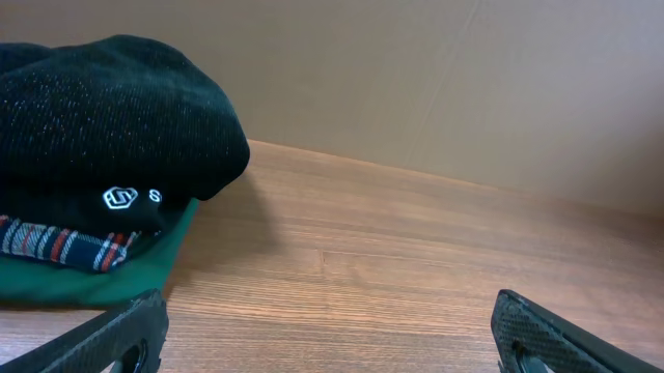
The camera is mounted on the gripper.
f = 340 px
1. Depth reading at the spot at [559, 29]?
It's roughly 0.553 meters from the lens.
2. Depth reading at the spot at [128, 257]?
It's roughly 0.273 meters from the lens.
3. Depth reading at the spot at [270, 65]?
It's roughly 0.541 meters from the lens.
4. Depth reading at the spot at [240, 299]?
It's roughly 0.304 meters from the lens.
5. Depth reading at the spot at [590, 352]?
It's roughly 0.061 meters from the lens.
